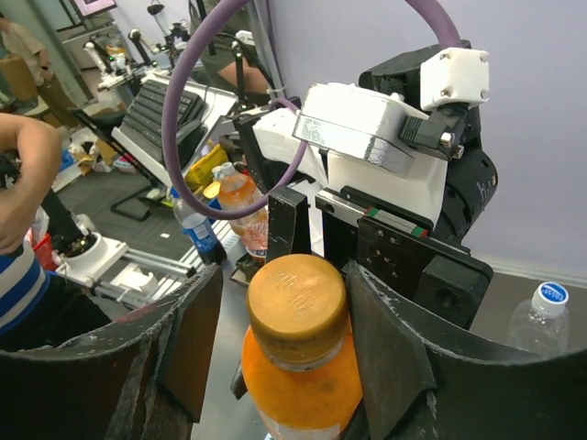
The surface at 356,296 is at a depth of 0.13 m.
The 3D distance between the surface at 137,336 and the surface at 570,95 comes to 0.65 m.
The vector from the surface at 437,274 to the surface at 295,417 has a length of 0.08 m.
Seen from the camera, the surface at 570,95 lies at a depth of 0.51 m.
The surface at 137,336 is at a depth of 0.08 m.
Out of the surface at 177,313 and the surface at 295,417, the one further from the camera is the surface at 295,417.
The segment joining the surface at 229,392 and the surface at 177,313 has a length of 0.62 m.
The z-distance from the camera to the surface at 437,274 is 0.14 m.
